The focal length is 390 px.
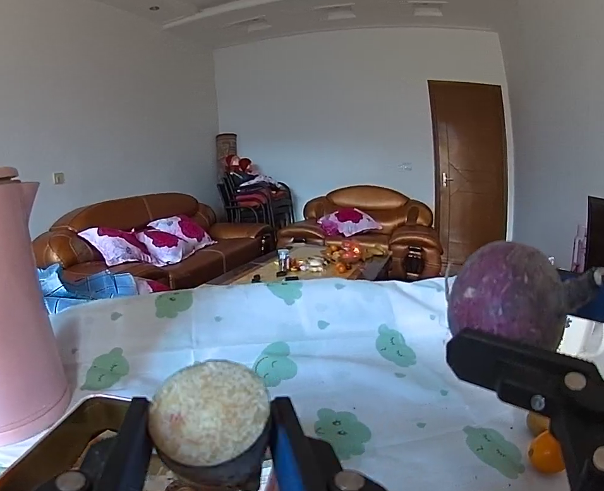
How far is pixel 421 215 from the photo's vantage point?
3.811m

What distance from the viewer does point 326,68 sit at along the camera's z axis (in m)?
4.265

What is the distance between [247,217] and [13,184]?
155.70 inches

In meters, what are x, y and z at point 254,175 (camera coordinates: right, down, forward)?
(-0.512, -0.795, 4.349)

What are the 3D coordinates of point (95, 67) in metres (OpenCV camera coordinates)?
(-1.662, -1.638, 2.773)

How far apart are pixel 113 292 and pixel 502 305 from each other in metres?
1.539

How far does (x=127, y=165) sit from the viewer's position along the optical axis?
3190 mm

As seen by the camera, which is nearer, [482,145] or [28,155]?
[28,155]

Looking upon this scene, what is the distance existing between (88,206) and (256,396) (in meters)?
2.954

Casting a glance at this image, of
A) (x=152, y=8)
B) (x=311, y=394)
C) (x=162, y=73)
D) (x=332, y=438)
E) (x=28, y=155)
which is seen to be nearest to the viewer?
(x=332, y=438)

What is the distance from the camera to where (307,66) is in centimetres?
431.9

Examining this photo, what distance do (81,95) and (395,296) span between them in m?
3.167

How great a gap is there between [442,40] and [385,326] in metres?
4.537

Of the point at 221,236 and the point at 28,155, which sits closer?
the point at 28,155

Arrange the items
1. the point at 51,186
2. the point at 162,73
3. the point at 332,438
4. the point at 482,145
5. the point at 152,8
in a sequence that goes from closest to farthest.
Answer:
the point at 332,438, the point at 51,186, the point at 152,8, the point at 162,73, the point at 482,145

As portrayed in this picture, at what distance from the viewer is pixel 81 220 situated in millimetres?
2415

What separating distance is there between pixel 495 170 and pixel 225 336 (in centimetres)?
438.4

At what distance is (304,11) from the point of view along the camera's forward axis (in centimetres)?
363.9

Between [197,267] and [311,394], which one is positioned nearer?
[311,394]

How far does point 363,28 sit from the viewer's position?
160.22 inches

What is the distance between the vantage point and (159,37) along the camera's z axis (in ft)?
11.772

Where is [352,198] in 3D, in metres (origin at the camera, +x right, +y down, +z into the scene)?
(0.533, -0.491, 4.011)

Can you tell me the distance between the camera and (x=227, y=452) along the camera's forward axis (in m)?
0.086
